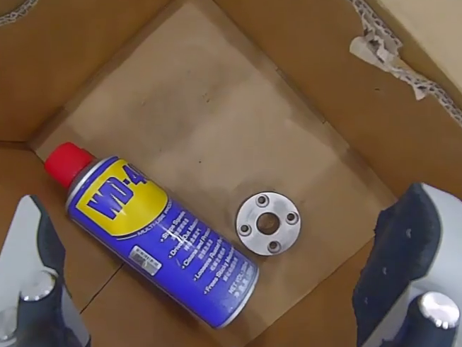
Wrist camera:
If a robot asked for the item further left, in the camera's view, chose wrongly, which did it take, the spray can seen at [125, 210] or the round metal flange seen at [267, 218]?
The round metal flange
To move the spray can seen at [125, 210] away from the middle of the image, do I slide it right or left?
Left
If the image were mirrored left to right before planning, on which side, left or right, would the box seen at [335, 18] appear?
Left
